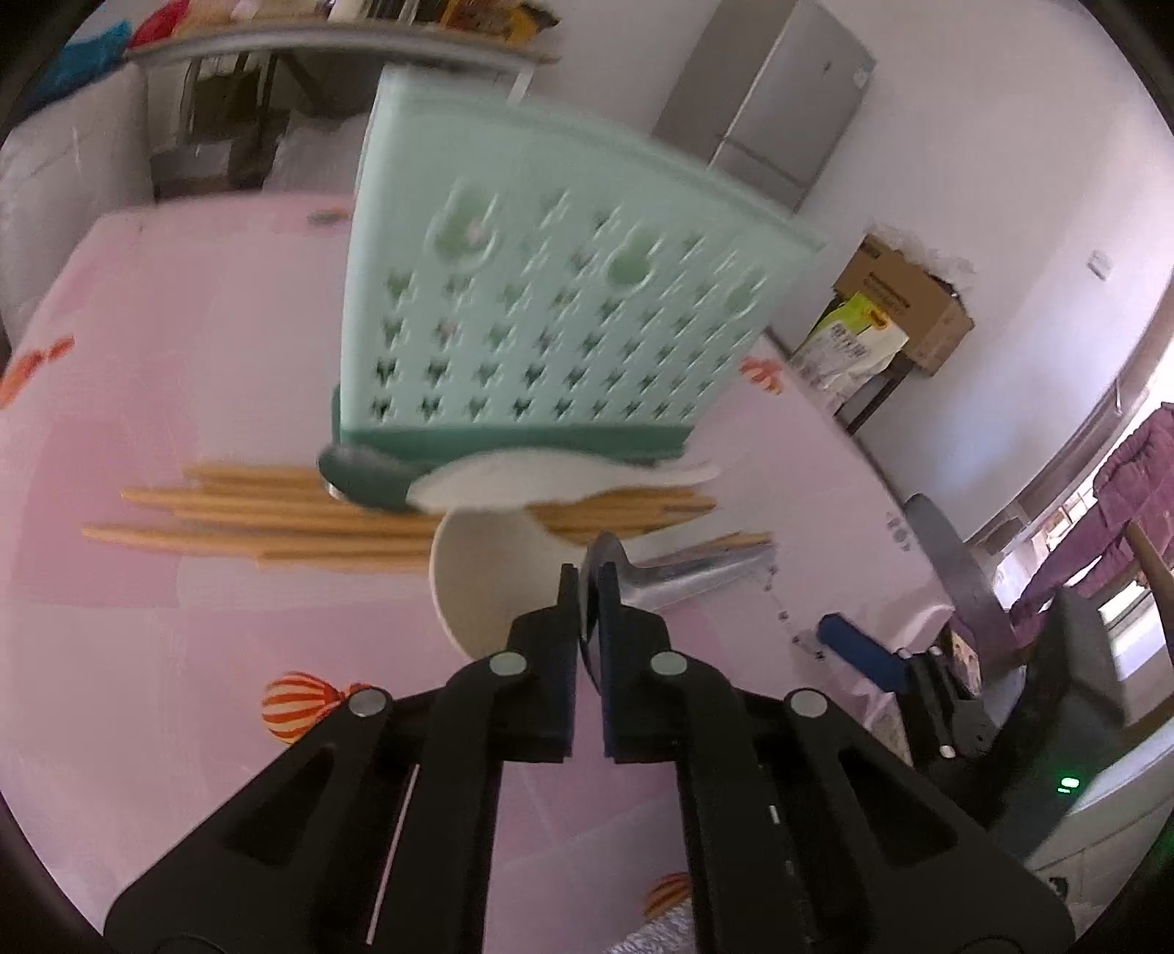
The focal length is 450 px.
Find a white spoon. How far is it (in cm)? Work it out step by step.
Position in the image: (532, 475)
Endpoints: (560, 451), (564, 503)
Apparent span = √((564 - 560)² + (503 - 451)²) = 52 px
Actual span ≈ 2.1 cm
Distance = focal length × actual span / apparent span = 450 × 2.1 / 52 = 18.2 cm
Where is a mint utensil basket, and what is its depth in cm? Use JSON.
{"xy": [552, 279], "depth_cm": 13.8}
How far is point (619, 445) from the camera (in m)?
0.224
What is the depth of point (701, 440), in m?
0.270
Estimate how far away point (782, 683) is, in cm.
16.8
